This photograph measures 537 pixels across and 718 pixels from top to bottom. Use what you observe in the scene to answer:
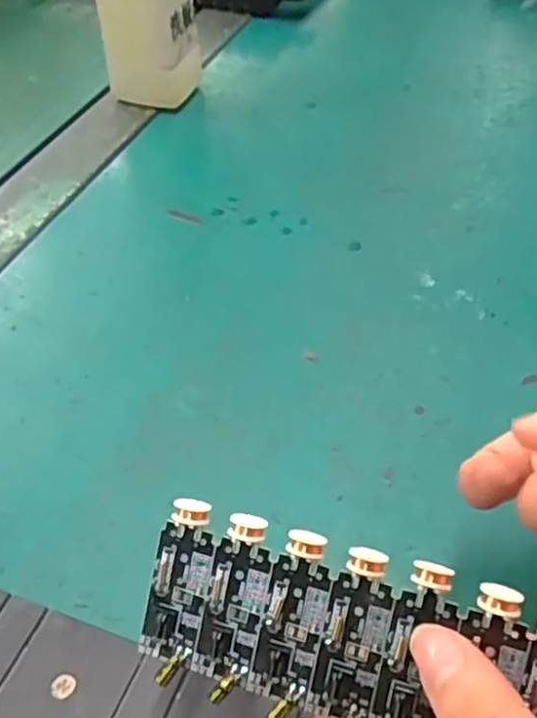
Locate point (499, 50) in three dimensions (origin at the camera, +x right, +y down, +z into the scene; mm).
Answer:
(181, -240, 538)

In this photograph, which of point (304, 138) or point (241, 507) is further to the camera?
point (304, 138)

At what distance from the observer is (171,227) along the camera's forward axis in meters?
0.40

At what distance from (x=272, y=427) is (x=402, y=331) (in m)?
0.09

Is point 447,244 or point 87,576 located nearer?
point 87,576

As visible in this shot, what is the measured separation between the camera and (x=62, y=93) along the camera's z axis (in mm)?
511

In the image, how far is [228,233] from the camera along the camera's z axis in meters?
0.40

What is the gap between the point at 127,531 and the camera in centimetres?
26.3

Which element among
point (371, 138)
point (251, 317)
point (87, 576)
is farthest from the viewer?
point (371, 138)

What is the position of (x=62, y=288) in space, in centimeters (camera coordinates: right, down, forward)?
(-10.9, -3.7, 36.5)

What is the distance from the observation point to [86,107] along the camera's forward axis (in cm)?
49.2

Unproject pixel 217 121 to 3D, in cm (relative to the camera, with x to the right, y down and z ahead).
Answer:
(-3.5, -16.5, 48.5)

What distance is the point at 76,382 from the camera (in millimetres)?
317

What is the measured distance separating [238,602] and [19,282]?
253 mm

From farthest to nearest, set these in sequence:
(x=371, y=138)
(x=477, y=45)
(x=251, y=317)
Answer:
1. (x=477, y=45)
2. (x=371, y=138)
3. (x=251, y=317)

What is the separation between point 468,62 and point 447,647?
484 mm

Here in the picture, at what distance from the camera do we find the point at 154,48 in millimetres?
459

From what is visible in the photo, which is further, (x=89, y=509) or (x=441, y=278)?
(x=441, y=278)

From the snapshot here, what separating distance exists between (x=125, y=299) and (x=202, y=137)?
16.2 cm

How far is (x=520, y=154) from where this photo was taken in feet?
1.48

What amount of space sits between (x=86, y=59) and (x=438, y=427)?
42.0cm

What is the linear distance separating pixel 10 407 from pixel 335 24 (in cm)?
45.1

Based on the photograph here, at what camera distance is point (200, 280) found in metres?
0.37
